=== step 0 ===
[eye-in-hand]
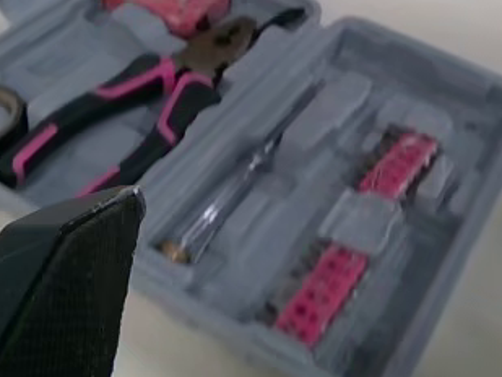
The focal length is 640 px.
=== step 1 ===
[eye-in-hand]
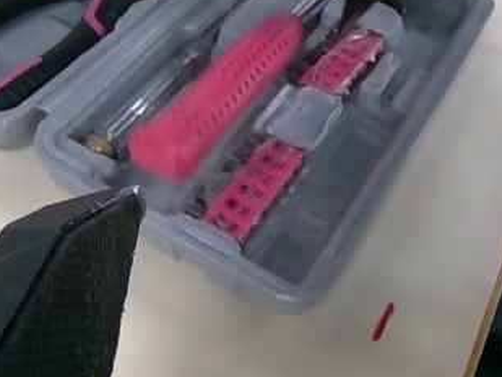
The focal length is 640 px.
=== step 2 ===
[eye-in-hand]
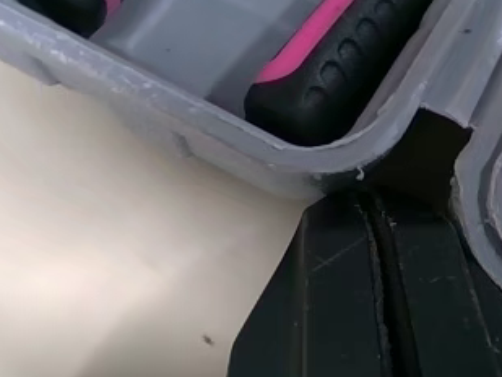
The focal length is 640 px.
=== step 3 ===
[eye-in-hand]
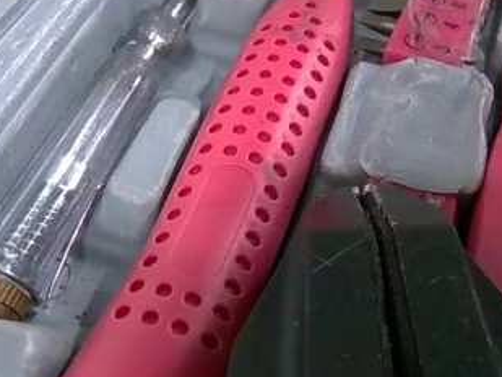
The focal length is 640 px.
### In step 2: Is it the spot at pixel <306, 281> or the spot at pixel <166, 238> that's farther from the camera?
spot at pixel <166, 238>

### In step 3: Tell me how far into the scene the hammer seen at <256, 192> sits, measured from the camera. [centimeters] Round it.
10

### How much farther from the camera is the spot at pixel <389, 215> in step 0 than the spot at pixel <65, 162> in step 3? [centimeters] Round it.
15

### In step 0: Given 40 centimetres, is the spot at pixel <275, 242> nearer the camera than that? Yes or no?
yes

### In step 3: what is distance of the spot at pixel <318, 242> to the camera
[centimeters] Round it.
8

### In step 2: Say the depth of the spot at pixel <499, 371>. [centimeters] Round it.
6

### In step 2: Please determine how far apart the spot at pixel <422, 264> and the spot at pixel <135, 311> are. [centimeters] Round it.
5

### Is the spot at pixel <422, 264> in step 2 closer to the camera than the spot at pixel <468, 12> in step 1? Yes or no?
yes

